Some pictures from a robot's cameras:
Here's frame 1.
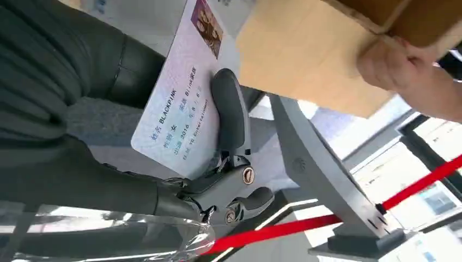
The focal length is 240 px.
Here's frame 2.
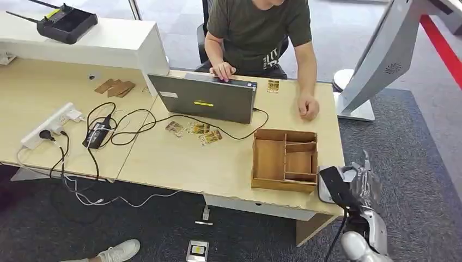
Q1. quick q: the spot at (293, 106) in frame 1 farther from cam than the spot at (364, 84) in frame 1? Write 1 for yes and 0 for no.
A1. 1

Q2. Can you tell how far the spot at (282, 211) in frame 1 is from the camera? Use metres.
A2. about 2.86 m

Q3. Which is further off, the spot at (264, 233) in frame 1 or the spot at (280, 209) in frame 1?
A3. the spot at (280, 209) in frame 1

